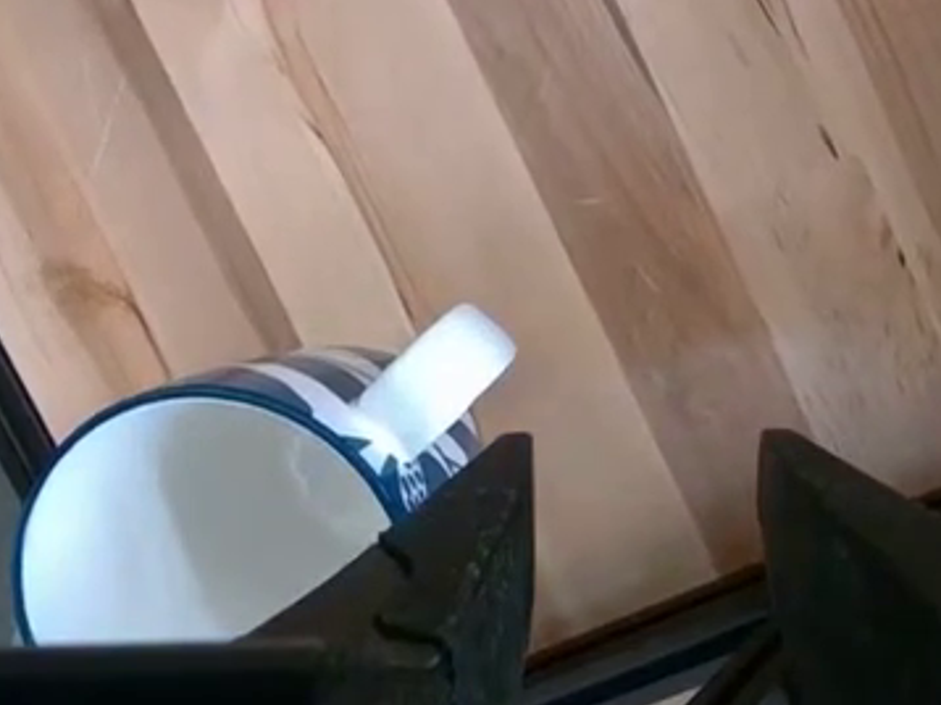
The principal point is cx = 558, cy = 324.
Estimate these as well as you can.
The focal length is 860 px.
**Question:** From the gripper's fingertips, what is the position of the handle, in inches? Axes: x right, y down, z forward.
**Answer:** -1.5, -0.3, 2.4

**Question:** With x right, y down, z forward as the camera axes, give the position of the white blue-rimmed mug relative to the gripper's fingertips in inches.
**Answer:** -4.1, 0.9, 5.1

